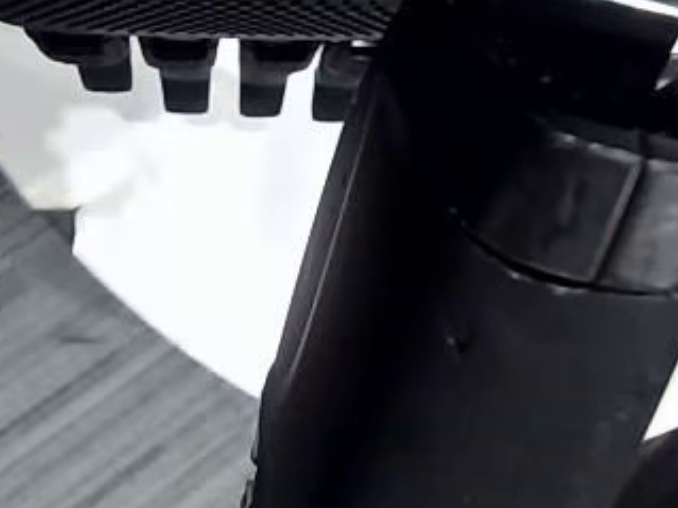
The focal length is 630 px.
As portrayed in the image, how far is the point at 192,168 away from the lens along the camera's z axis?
0.755 ft

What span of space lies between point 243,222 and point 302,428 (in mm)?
190

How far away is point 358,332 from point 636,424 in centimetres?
2.1

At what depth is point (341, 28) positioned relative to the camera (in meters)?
0.083

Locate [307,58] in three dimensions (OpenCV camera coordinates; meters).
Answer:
(-0.007, -0.038, 0.121)

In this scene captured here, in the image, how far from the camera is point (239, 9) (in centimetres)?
7.3

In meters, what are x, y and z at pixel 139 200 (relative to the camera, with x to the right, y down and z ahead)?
(-0.073, -0.019, 0.223)

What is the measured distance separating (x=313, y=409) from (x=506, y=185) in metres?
0.027

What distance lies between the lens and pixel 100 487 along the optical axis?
74.7cm

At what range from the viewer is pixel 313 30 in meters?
0.084

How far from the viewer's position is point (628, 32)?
0.049 m

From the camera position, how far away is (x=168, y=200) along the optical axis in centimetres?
22.9

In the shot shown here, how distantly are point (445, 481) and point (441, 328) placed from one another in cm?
1.3

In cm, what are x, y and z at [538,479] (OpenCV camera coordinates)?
(1.5, 1.7, 5.1)

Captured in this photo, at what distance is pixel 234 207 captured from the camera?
9.51 inches

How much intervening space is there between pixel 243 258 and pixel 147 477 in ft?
2.022

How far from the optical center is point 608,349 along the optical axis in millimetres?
46
